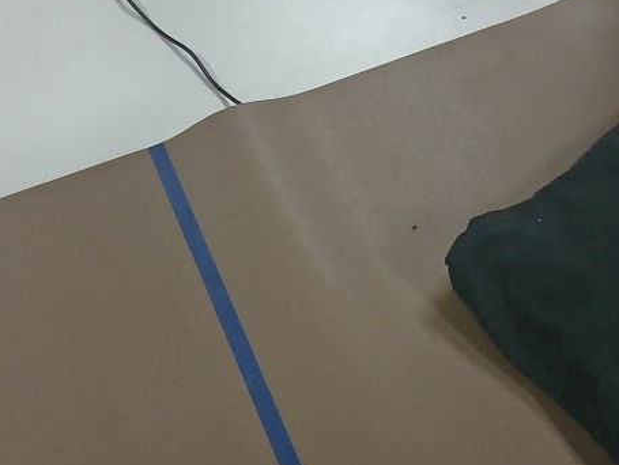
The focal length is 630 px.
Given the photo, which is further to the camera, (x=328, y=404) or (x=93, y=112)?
(x=93, y=112)

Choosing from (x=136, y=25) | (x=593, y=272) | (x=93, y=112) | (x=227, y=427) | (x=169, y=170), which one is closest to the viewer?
(x=227, y=427)

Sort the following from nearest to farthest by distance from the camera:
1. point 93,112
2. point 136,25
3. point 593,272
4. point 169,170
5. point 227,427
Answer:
point 227,427, point 593,272, point 169,170, point 93,112, point 136,25

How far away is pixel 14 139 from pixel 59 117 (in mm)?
38

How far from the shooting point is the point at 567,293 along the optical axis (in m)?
0.349

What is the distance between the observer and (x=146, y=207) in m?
0.380

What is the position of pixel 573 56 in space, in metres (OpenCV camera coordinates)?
(0.185, -0.124, 0.433)

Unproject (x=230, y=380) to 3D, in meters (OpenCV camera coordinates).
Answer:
(-0.042, 0.078, 0.339)

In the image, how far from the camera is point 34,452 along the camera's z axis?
0.324 m

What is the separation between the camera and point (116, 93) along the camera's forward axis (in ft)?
1.775

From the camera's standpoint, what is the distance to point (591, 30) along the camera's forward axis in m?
0.442

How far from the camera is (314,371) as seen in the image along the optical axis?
34.1 centimetres

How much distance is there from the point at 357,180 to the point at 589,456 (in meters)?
0.201

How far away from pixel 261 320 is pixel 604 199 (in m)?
0.215

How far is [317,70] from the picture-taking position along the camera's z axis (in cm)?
55.5

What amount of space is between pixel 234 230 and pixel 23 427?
14.9 centimetres

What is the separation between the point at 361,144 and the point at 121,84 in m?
0.249

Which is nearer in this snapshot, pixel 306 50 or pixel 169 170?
pixel 169 170

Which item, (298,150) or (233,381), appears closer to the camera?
(233,381)

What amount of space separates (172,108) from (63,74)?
99 millimetres

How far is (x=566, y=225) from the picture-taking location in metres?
0.364

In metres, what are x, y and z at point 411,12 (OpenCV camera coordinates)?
(0.095, -0.205, 0.586)

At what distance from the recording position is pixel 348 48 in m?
0.567
